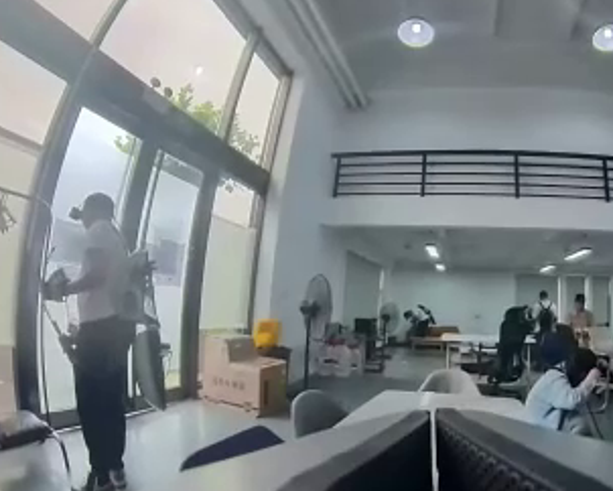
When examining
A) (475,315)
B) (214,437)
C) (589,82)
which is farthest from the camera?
(475,315)

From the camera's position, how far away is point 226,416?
8.866 ft

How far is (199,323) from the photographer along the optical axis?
3355mm

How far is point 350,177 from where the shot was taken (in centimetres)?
507.7

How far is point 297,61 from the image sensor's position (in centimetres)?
424.6

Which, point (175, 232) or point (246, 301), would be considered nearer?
point (175, 232)

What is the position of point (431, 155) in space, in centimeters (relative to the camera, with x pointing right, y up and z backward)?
(187.2, 145.7, -443.1)

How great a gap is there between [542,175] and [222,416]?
5.035 metres

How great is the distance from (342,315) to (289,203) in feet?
8.060

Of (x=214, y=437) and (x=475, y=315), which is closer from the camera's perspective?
(x=214, y=437)

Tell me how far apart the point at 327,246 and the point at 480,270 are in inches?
159.30

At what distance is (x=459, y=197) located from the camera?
13.104ft

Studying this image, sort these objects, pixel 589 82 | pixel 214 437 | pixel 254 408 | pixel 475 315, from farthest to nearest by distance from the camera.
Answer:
pixel 475 315 → pixel 589 82 → pixel 254 408 → pixel 214 437

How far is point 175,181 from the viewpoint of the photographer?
3097 mm

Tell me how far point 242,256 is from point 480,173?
11.619 feet

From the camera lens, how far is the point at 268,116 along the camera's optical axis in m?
4.449

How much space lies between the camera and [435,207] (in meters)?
4.146

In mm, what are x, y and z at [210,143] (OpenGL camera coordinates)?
(-1051, 1061, -3346)

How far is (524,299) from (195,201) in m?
6.901

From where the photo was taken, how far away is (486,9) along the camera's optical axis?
359.0 cm

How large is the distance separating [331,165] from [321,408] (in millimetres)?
4565

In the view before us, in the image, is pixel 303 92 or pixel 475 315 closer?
pixel 303 92

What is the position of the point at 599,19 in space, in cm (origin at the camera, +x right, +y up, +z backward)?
(423.6, 387.9, -272.9)
